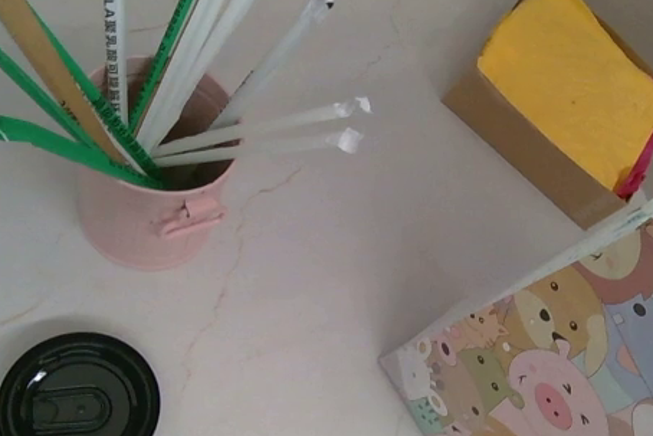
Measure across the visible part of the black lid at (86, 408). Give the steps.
Actual size ≈ 8.9 cm
Endpoints: (3, 384), (155, 428)
Apparent size = sqrt((155 - 3)^2 + (428 - 384)^2) = 158 px
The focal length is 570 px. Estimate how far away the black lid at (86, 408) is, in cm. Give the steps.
Distance = focal length * actual size / apparent size = 570 * 8.9 / 158 = 32.1 cm
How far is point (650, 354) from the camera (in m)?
0.246
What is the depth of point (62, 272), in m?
0.379
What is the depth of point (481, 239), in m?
0.533
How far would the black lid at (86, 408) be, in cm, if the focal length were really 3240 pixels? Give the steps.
Distance = focal length * actual size / apparent size = 3240 * 8.9 / 158 = 182.5 cm
